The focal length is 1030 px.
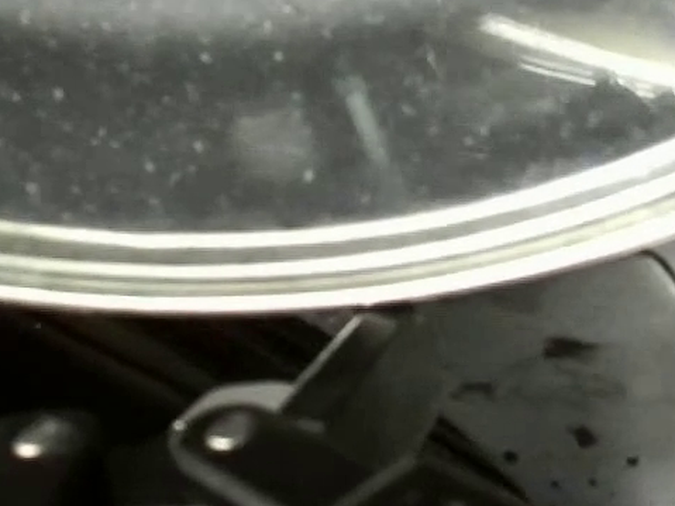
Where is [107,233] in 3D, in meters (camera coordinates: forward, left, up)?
(0.141, 0.029, 0.003)

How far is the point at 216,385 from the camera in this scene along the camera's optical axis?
0.294 meters

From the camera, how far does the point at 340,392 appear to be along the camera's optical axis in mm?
117

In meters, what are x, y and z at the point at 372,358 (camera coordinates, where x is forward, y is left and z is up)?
(0.127, -0.004, -0.013)

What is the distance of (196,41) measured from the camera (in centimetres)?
14.6

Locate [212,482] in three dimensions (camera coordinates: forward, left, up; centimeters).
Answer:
(11.4, 1.3, -2.4)

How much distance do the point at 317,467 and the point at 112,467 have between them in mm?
20

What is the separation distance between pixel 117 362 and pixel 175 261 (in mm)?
155

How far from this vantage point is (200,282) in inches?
5.47

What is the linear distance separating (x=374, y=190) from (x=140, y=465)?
4.9 cm

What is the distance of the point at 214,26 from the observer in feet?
0.479

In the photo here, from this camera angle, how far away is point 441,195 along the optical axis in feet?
0.456

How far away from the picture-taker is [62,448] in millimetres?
108

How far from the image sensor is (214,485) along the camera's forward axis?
0.373 feet

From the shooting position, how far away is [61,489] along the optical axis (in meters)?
0.102
